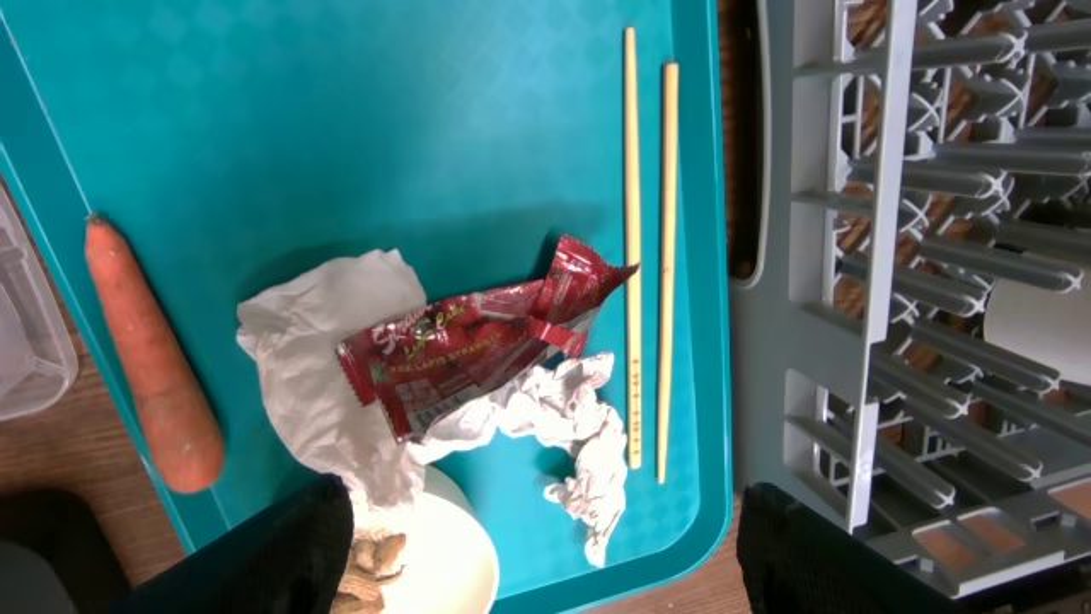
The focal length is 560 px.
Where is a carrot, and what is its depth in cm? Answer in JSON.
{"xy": [179, 425], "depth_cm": 24.6}
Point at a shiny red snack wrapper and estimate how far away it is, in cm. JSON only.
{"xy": [433, 359], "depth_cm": 25.2}
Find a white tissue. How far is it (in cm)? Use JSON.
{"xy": [358, 290], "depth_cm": 25.6}
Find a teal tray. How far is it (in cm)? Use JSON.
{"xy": [285, 133], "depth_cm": 24.1}
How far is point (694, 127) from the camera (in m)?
0.271
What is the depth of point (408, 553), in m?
0.302
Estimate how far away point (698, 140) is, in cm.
27.2
